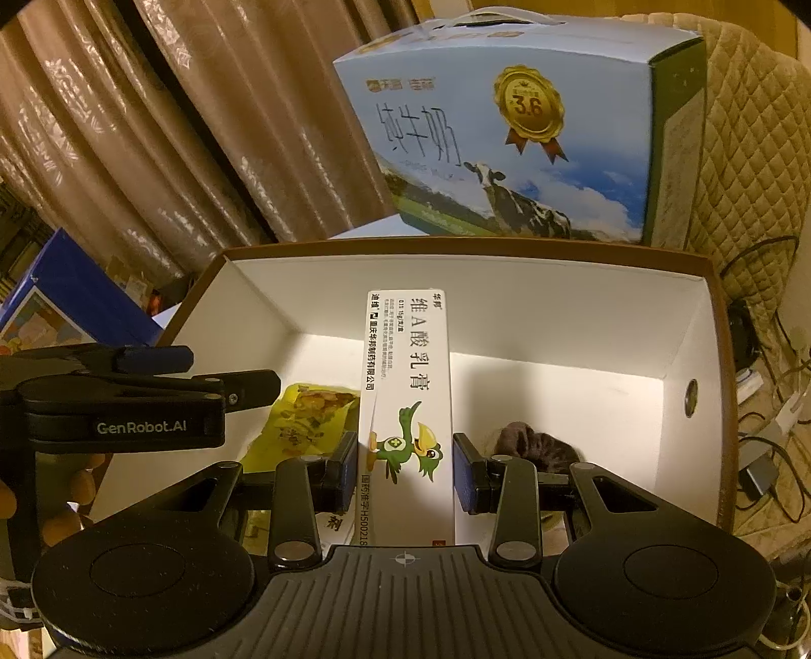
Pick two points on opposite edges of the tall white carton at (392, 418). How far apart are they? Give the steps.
Real size ≈ 3.4 cm
Endpoints: (360, 418), (452, 418)
Apparent size = 452 - 360 = 92 px
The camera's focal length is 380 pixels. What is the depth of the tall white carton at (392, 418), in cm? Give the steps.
Distance from the camera = focal length · real size / apparent size = 380 · 3.4 / 92 = 14.0 cm
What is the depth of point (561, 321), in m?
0.214
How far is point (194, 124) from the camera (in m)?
1.004
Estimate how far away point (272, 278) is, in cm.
29.0
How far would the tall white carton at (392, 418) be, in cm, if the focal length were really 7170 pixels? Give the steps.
Distance from the camera = focal length · real size / apparent size = 7170 · 3.4 / 92 = 265.0 cm
